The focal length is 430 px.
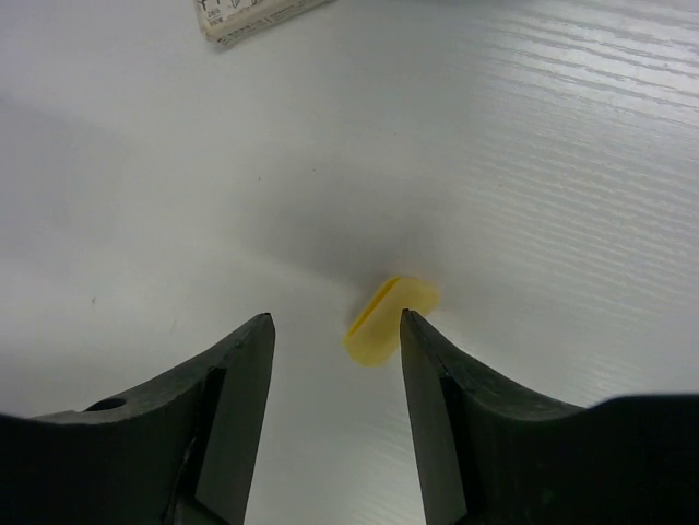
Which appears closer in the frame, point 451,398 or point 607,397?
point 451,398

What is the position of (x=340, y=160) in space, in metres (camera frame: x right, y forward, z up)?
(-0.005, 0.180, 0.044)

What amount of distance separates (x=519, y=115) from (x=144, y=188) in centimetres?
17.1

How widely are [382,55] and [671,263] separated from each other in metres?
0.133

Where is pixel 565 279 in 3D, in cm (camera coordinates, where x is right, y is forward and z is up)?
(8.3, 16.8, -0.5)

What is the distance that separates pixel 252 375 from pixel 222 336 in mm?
110

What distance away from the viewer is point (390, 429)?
20.5cm

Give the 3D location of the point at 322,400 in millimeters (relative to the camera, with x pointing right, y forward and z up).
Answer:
(-14, 211, -66)

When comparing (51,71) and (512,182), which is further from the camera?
(51,71)

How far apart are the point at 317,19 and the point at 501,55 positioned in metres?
0.072

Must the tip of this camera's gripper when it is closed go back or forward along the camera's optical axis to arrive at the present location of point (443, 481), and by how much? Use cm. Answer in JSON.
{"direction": "back", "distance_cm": 7.0}

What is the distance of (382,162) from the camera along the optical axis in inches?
6.90

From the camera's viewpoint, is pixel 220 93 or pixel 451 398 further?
pixel 220 93

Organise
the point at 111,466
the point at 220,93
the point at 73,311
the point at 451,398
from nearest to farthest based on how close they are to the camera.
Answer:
the point at 111,466
the point at 451,398
the point at 220,93
the point at 73,311

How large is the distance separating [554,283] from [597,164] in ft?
0.154

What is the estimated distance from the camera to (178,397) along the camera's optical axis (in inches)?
2.99

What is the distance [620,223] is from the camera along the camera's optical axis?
158 mm

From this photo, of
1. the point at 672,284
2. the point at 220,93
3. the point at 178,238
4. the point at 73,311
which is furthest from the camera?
the point at 73,311

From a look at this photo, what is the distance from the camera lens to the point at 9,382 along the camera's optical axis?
0.270 metres

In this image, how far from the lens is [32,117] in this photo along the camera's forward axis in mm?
215

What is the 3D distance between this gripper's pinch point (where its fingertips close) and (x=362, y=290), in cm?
4.4

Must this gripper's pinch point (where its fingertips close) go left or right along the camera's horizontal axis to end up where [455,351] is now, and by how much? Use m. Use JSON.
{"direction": "right", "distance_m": 0.030}

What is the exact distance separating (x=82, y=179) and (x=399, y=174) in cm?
16.1

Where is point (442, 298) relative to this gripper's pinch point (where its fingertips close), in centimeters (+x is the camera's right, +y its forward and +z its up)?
(4.4, 3.3, 0.6)

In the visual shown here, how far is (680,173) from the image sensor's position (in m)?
0.149

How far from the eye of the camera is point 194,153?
196mm

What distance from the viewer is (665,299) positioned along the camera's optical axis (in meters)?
0.160
